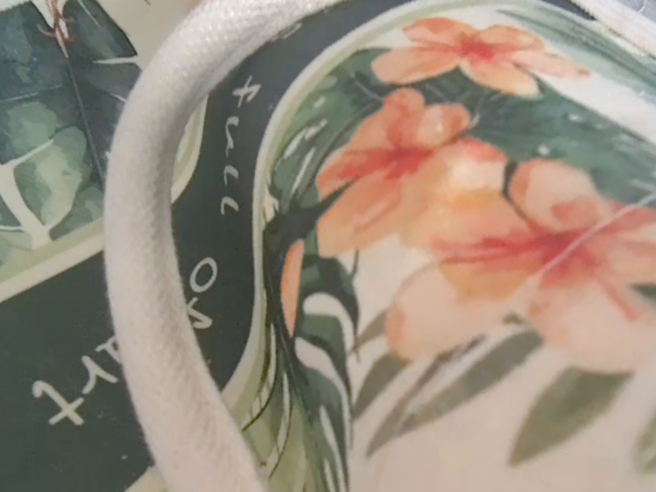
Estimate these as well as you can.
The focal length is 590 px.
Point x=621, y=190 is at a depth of 3.9 inches.
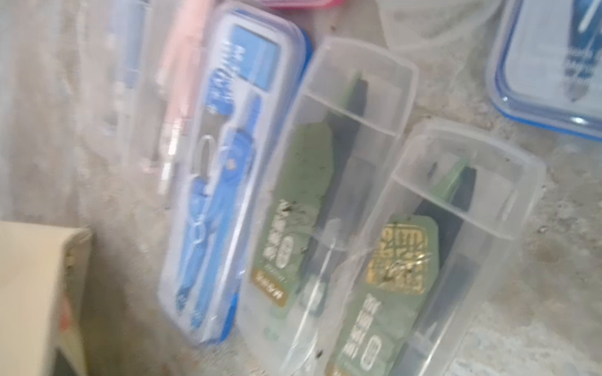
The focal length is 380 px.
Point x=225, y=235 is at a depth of 7.1 inches.
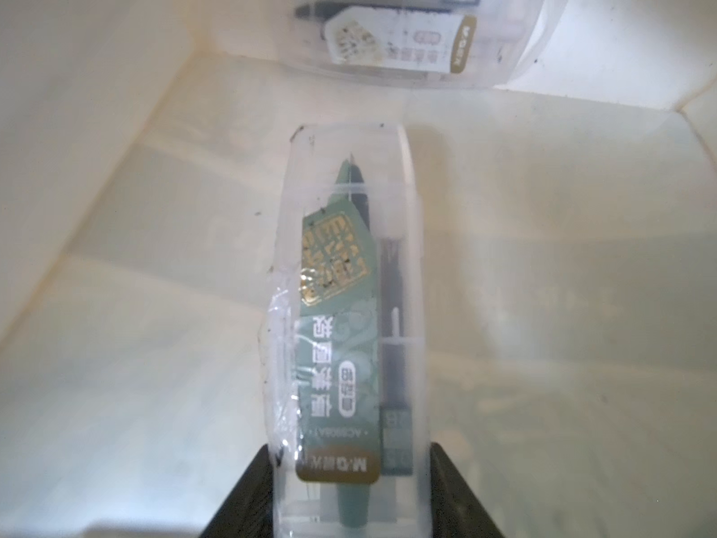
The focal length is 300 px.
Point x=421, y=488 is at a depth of 3.0 inches.
